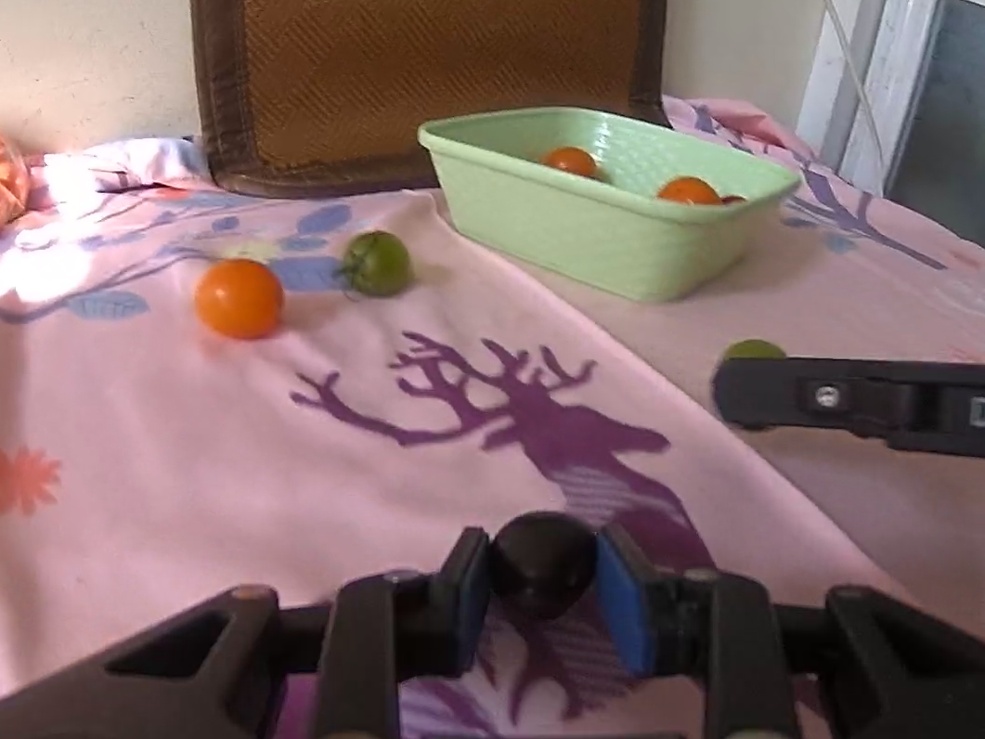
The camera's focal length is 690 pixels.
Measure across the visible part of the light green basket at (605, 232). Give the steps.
True size ~ 16.6 cm
Opposite edges: (422, 144), (748, 243)
Size in pixels = sqrt((748 - 422)**2 + (243 - 144)**2) = 341 px
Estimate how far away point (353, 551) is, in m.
0.167
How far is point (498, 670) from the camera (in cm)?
14.3
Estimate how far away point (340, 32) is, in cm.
41.6
